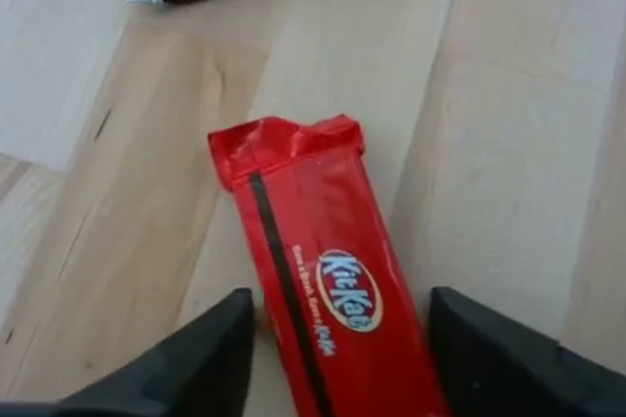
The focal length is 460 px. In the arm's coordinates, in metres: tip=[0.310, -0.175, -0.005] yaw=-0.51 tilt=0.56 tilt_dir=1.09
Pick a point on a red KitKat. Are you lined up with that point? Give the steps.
Red KitKat: pixel (330, 302)
Spot straight below the gripper: (343, 307)
Error right in the picture ≈ -0.004 m
Error up in the picture ≈ 0.001 m
Picture right, in the arm's axes = (cos(yaw), sin(yaw)) = (cos(-0.51), sin(-0.51)) = (0.873, -0.488)
Picture up, in the arm's axes = (-sin(yaw), cos(yaw)) = (0.488, 0.873)
Move = error right × picture right + error up × picture up = -0.004 × (0.873, -0.488) + 0.001 × (0.488, 0.873) = (-0.003, 0.003) m
Target = tip + move = (0.310, -0.175) + (-0.003, 0.003) = (0.307, -0.172) m
Distance to move = √((-0.003)² + 0.003²) = 0.004 m
Lined up (within 0.02 m)? 0.004 < 0.02, so yes
